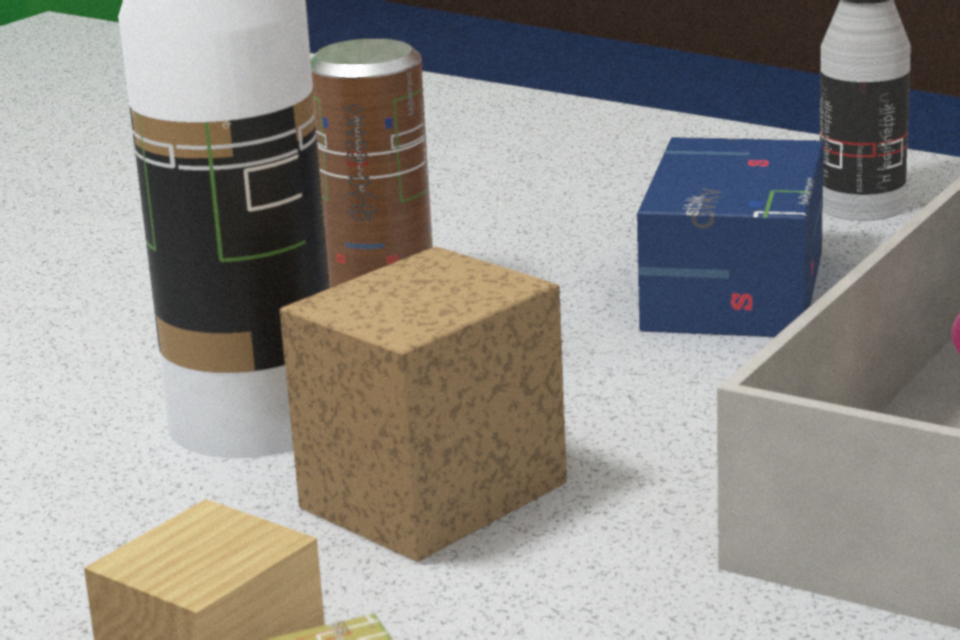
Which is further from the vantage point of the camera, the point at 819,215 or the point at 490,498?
the point at 819,215

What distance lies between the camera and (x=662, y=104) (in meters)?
3.629

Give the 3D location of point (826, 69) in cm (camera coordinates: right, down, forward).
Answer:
(18.2, -13.2, 109.8)

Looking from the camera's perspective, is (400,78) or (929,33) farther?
(929,33)

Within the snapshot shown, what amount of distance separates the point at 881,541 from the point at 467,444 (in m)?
0.163

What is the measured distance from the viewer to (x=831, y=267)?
1.057 metres

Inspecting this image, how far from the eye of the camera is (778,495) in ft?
2.488

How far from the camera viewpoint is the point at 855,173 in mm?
1105

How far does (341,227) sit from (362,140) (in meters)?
0.046

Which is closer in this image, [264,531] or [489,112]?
[264,531]

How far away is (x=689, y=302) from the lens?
3.221 feet

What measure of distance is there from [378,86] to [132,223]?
0.266 meters

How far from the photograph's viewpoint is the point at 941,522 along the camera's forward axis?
0.726 m

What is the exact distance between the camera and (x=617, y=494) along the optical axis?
84.4cm

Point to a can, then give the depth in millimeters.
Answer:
(371,155), 968 millimeters

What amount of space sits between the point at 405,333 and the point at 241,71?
5.16 inches

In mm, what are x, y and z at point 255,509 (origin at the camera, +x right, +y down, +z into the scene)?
(-91, 77, 848)

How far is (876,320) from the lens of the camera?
87.1cm
